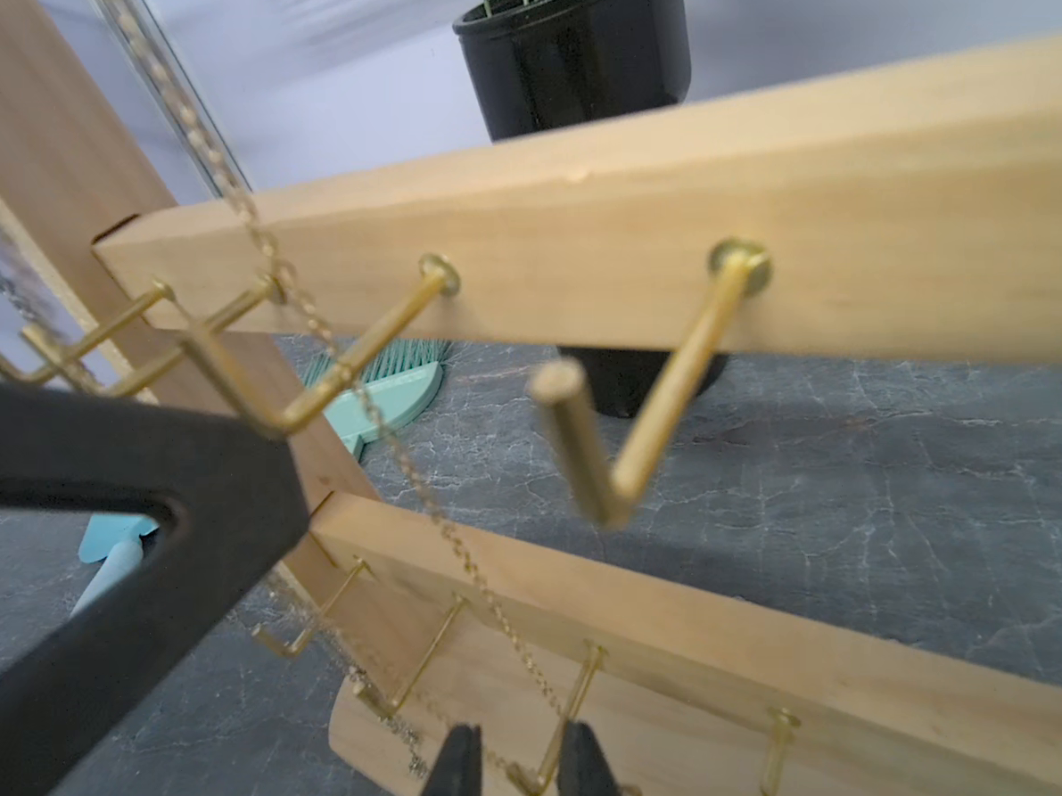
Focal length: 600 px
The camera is 20.8 centimetres above the floor.
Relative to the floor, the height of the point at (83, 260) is 18.5 centimetres.
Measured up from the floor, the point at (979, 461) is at 0.0 centimetres.
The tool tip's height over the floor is 11.3 centimetres.
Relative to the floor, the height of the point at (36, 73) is 21.5 centimetres.
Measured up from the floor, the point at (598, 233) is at 18.0 centimetres.
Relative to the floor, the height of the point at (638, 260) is 17.6 centimetres.
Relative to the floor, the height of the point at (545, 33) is 17.1 centimetres.
